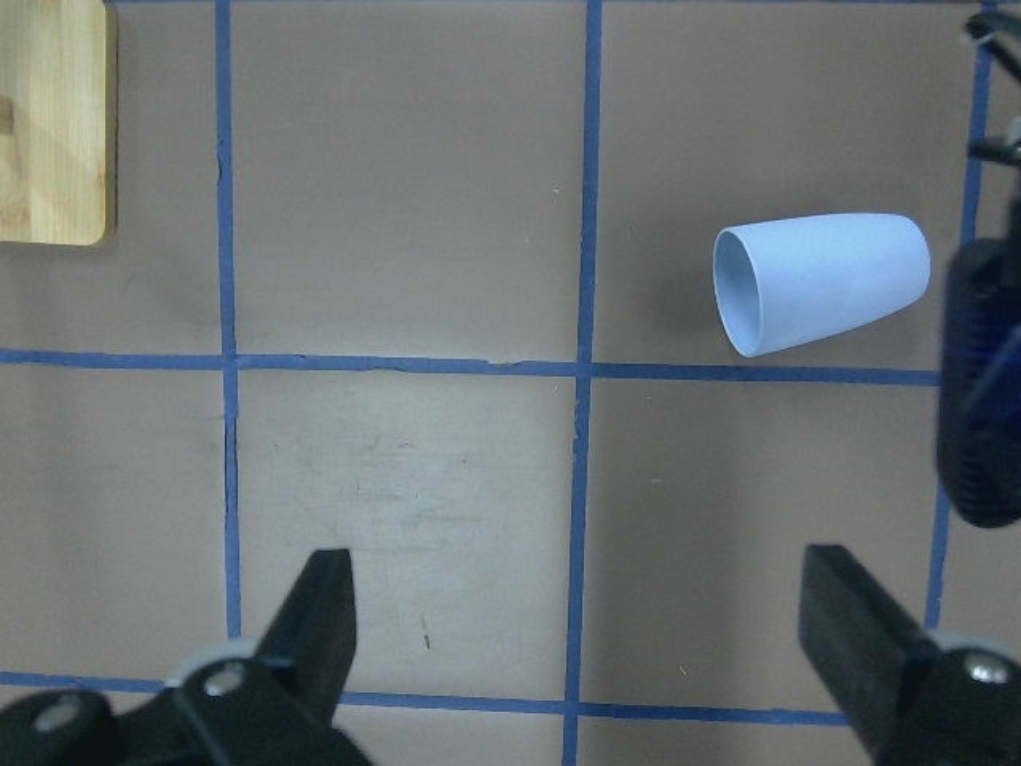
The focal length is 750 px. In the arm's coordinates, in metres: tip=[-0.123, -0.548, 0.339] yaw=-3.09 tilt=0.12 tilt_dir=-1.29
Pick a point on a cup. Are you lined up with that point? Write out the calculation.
Cup: pixel (838, 281)
Going straight down, the gripper lands at: (567, 392)
Gap right in the image ≈ 0.151 m
Gap up in the image ≈ 0.067 m
Image right, in the arm's axes = (cos(yaw), sin(yaw)) = (cos(-3.09), sin(-3.09)) = (-0.999, -0.052)
Image up, in the arm's axes = (-sin(yaw), cos(yaw)) = (0.052, -0.999)
Move = gap right × image right + gap up × image up = 0.151 × (-0.999, -0.052) + 0.067 × (0.052, -0.999) = (-0.147, -0.075) m
Goal = tip + move = (-0.123, -0.548) + (-0.147, -0.075) = (-0.270, -0.623) m
Distance to move = √((-0.147)² + (-0.075)²) = 0.165 m
Lined up (within 0.02 m)? 0.165 ≥ 0.02, so no
